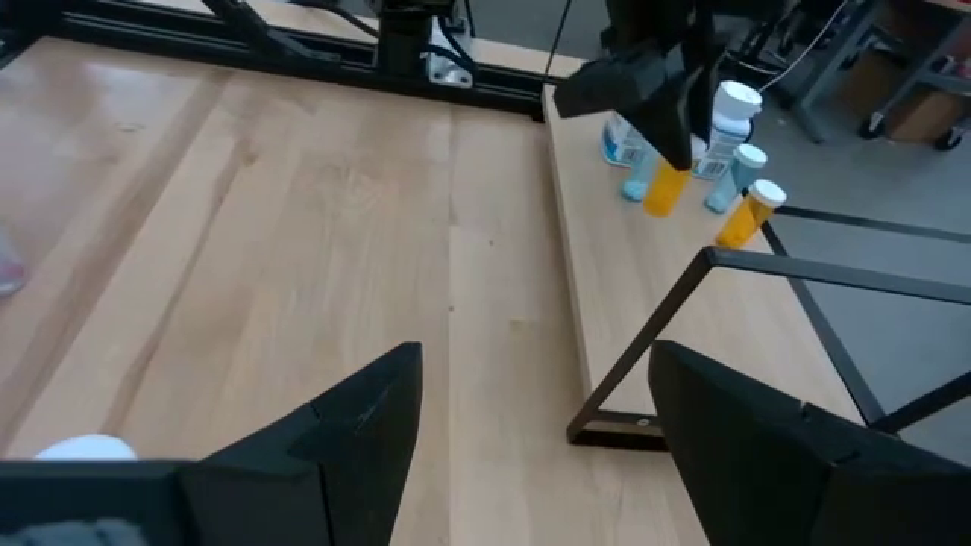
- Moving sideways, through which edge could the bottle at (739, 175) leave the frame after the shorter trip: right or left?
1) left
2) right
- 2) right
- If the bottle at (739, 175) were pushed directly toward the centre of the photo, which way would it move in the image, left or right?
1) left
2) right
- 1) left
